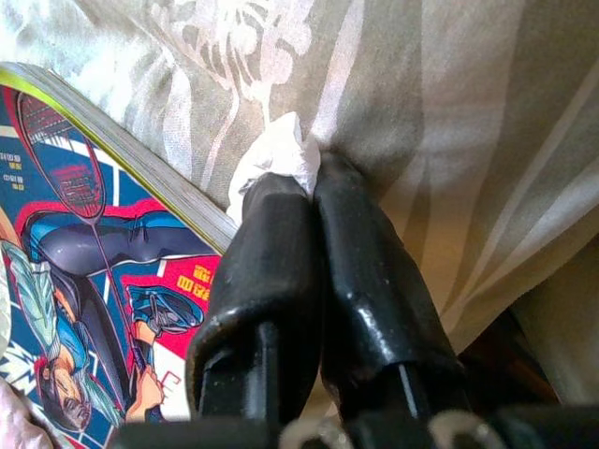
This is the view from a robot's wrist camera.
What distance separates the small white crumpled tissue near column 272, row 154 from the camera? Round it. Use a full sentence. The distance from the camera to the small white crumpled tissue near column 272, row 154 is 9 cm.
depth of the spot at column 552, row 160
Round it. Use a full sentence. The z-distance from the camera to the spot at column 552, row 160 is 9 cm.
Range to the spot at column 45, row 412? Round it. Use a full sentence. From the lens, the spot at column 45, row 412 is about 24 cm away.
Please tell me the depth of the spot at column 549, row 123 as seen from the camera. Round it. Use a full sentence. The camera is separated from the spot at column 549, row 123 by 8 cm.
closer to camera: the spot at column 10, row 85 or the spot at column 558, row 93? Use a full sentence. Of the spot at column 10, row 85 and the spot at column 558, row 93, the shallower in depth is the spot at column 558, row 93.
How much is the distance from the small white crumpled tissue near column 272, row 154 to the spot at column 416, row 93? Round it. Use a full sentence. The distance separating the small white crumpled tissue near column 272, row 154 and the spot at column 416, row 93 is roughly 4 cm.
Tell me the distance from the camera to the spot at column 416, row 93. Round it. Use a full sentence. The image puts the spot at column 416, row 93 at a depth of 8 cm.
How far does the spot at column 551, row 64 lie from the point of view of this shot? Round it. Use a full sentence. Measured from the camera, the spot at column 551, row 64 is 7 cm away.
